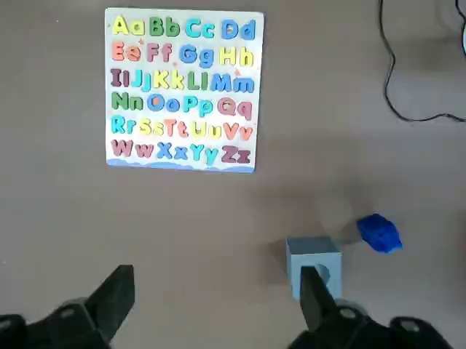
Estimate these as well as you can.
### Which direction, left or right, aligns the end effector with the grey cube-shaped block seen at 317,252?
Right

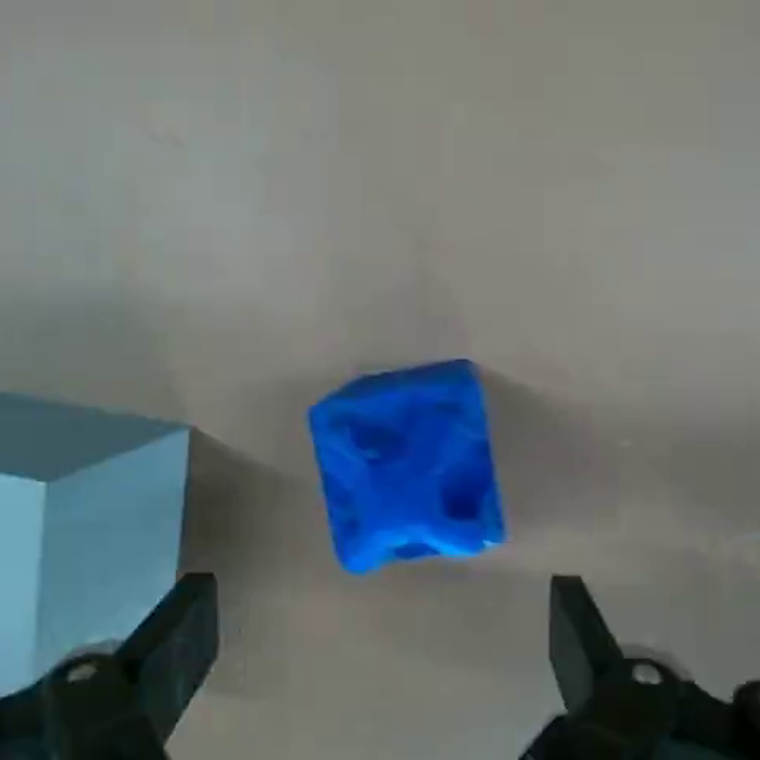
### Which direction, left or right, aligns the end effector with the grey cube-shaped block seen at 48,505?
Left

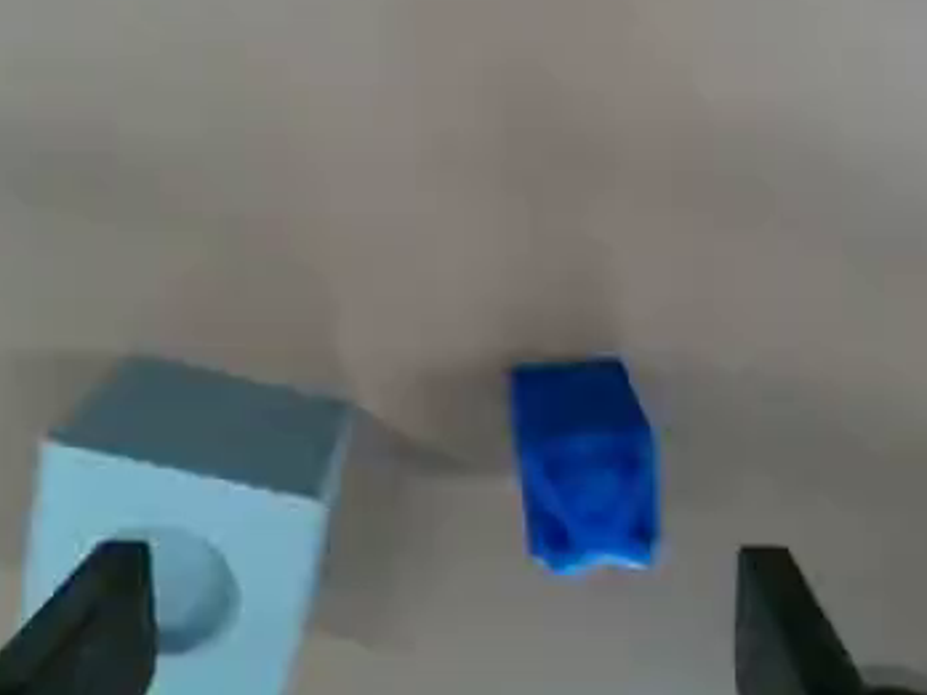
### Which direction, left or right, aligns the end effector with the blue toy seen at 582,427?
Right

